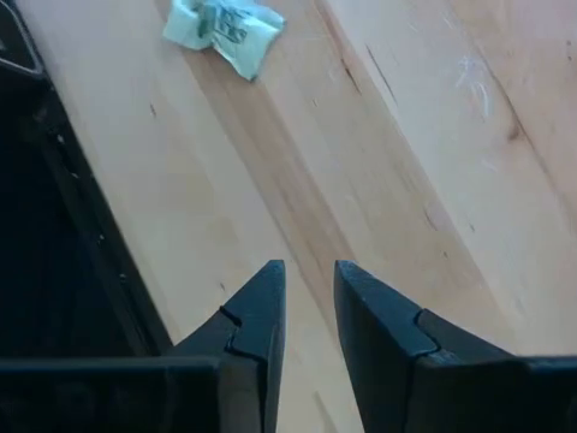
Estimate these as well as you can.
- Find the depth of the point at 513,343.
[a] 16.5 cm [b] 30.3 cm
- a
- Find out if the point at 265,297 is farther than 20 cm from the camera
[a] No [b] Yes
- a
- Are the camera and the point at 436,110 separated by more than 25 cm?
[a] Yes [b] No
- b
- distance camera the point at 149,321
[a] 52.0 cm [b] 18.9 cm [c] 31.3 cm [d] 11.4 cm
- b
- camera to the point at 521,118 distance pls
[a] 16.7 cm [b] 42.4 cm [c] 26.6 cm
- a
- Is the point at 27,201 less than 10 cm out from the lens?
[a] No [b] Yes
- a
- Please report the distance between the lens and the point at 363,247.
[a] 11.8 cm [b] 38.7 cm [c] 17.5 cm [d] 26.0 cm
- c
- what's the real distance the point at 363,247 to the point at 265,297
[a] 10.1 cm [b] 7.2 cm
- a
